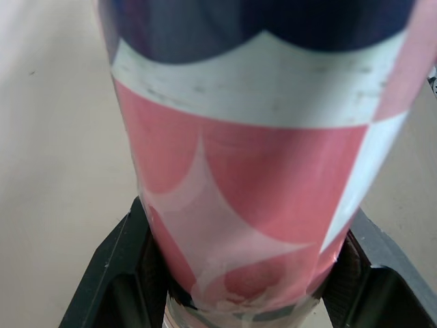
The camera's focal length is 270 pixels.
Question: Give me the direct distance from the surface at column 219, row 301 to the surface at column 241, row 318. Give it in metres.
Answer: 0.008 m

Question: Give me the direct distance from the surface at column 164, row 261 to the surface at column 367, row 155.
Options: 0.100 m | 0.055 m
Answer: 0.055 m

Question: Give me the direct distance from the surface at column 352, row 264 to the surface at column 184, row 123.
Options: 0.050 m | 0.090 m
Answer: 0.050 m

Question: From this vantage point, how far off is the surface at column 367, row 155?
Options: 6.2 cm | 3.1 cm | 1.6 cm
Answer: 6.2 cm

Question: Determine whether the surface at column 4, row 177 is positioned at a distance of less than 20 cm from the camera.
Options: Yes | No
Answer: Yes

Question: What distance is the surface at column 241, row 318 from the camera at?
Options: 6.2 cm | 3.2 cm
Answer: 6.2 cm

